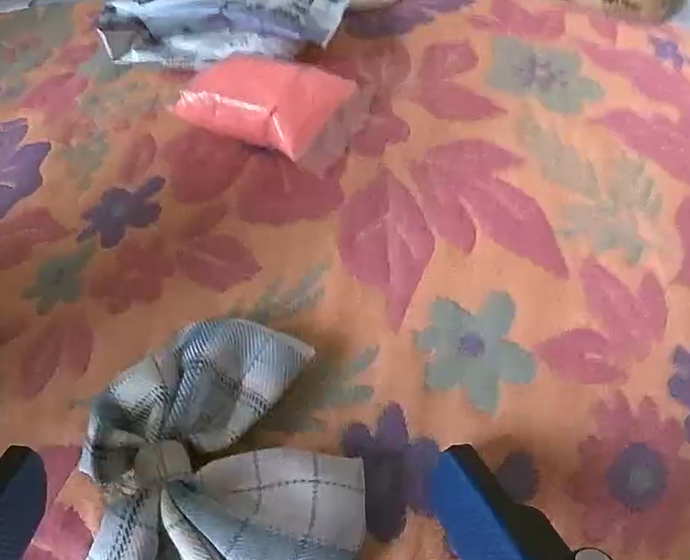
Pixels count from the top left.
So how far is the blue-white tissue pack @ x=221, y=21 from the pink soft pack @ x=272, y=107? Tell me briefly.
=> Straight line: 6.6 centimeters.
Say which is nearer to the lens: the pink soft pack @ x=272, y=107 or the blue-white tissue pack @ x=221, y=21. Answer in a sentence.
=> That would be the pink soft pack.
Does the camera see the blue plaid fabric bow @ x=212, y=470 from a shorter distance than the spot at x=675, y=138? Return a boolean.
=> true
